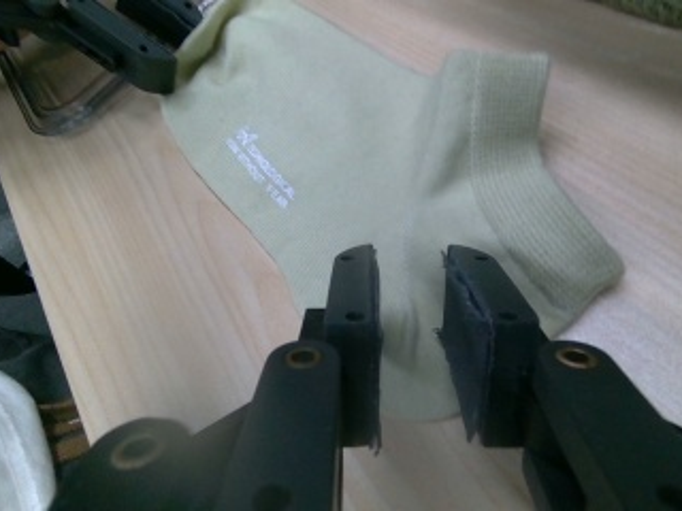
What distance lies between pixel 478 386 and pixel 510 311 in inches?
0.50

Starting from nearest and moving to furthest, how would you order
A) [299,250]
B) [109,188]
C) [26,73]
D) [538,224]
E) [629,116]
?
1. [538,224]
2. [629,116]
3. [299,250]
4. [109,188]
5. [26,73]

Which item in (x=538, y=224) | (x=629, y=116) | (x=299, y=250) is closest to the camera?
(x=538, y=224)

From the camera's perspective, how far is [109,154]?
0.676ft

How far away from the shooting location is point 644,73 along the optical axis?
4.66 inches

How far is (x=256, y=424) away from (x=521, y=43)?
137 millimetres

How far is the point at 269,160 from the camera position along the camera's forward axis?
0.163m

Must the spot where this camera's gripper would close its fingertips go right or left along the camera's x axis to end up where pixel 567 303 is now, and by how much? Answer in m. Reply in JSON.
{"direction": "right", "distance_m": 0.035}

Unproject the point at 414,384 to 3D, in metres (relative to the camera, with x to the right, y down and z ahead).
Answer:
(0.018, 0.031, 0.111)

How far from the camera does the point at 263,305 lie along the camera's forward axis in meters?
0.140

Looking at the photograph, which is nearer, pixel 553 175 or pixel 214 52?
pixel 553 175

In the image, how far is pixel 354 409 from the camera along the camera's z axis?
0.074 m

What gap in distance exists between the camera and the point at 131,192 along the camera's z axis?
18.8 cm

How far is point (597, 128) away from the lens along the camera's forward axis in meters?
0.118

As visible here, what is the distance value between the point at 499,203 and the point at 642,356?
1.73 inches

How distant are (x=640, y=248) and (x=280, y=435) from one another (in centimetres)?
9.2

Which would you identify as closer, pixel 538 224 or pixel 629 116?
pixel 538 224

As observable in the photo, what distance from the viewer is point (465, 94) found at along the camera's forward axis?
10.5 centimetres

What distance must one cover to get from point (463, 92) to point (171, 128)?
13.3 centimetres

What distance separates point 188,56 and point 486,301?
17.7cm

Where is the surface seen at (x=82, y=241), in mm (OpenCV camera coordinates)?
(-102, -5, 188)

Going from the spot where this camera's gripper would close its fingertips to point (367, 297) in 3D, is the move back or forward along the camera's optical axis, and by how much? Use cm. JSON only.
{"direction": "back", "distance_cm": 3.4}

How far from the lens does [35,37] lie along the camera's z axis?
0.283 m

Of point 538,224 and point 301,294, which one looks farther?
point 301,294

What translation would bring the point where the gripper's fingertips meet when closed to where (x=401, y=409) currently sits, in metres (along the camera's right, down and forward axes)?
(-0.001, 0.031, -0.002)

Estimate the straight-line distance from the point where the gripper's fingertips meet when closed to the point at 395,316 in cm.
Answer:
1.3

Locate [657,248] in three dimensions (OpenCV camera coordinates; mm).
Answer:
(72, -2, 100)
